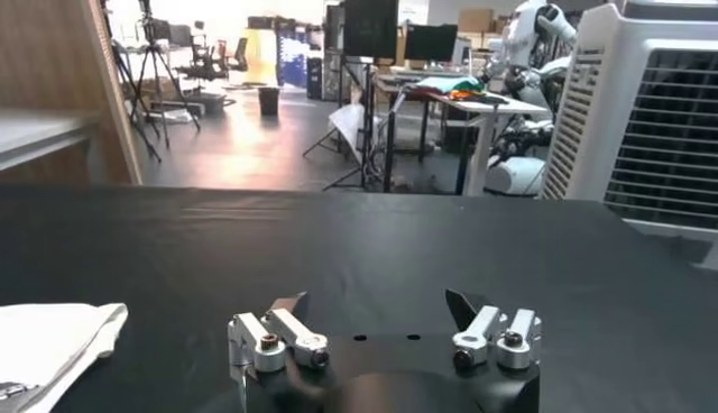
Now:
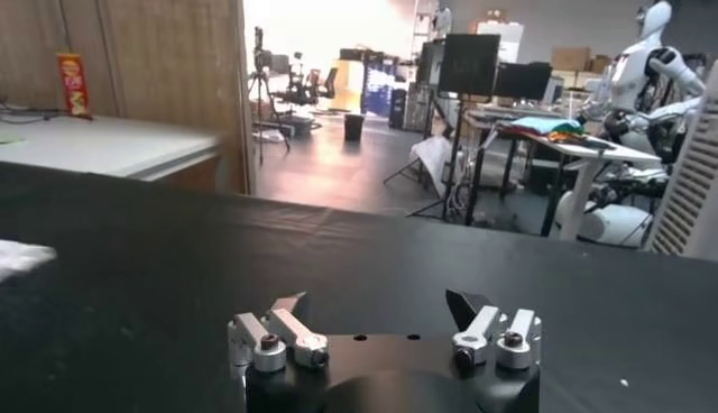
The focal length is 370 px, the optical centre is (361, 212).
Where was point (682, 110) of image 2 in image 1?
[567, 64]
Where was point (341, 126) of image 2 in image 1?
[256, 100]
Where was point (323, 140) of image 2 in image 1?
[238, 117]
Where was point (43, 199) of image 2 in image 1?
out of view
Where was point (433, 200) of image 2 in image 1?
[352, 169]
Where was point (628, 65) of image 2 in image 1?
[520, 23]
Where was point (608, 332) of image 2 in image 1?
[466, 282]
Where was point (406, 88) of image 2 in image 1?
[321, 56]
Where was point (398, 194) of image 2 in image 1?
[318, 166]
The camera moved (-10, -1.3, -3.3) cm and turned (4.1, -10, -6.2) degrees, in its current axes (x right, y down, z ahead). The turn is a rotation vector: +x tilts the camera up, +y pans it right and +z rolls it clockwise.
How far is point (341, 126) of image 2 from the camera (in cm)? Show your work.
Match in image 1: (256, 100)
Lens distortion: small
With the camera's turn undone = (256, 100) rotated by (-4.1, 10, 6.2) degrees = (335, 125)
Disparity in x = 335 − 341 = -6 px, too small to triangulate
Depth ≈ 608.1 cm
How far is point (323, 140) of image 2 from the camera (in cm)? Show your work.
Match in image 1: (238, 117)
Lens distortion: small
With the camera's turn undone = (238, 117) rotated by (-4.1, 10, 6.2) degrees = (317, 139)
Disparity in x = 317 − 323 = -6 px, too small to triangulate
Depth ≈ 504.9 cm
